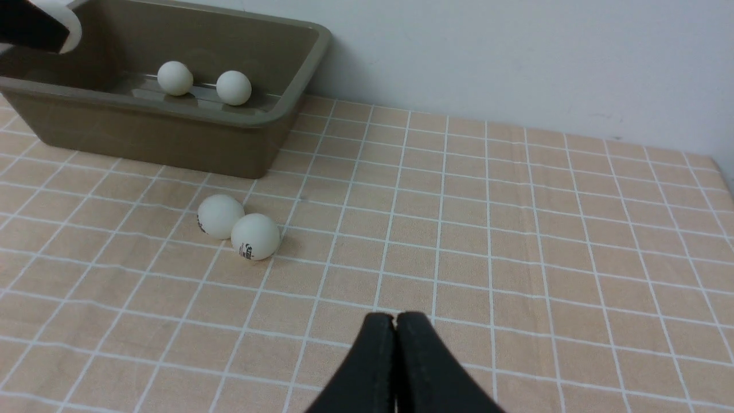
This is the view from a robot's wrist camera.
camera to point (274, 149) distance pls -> 54.3 cm
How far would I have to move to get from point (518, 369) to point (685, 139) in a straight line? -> 40.3 cm
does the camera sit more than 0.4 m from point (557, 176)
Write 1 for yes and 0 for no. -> 1
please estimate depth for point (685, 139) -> 62.1 cm
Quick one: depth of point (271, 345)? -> 39.4 cm
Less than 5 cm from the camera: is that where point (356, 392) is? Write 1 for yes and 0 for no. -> 0
